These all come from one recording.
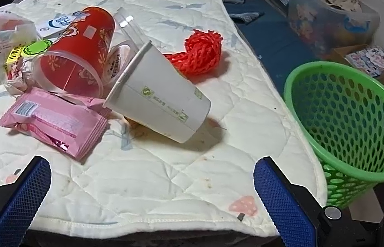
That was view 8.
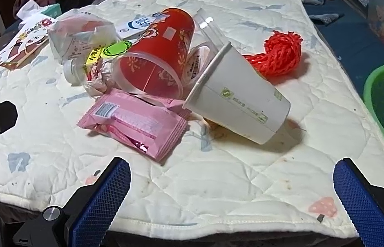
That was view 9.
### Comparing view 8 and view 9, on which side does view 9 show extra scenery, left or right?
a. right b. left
b

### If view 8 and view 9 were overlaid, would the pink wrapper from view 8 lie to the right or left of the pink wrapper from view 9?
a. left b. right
a

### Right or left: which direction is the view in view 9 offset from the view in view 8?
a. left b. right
a

